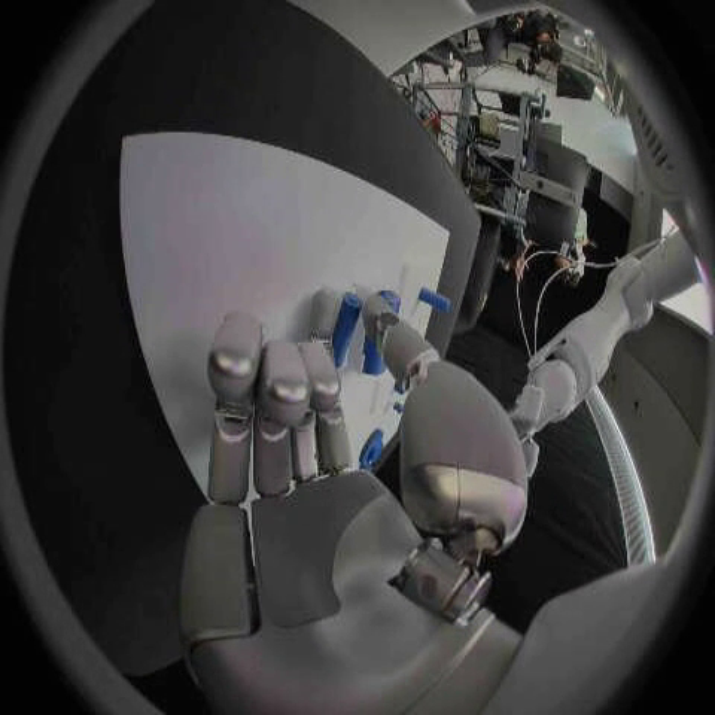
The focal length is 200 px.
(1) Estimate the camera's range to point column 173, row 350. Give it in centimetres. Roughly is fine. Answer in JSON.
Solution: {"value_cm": 7}
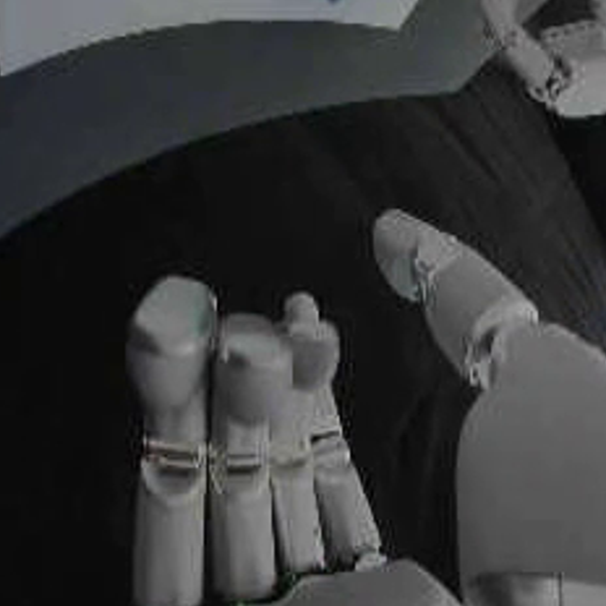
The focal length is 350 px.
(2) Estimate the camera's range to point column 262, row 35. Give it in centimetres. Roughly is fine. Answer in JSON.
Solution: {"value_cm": 28}
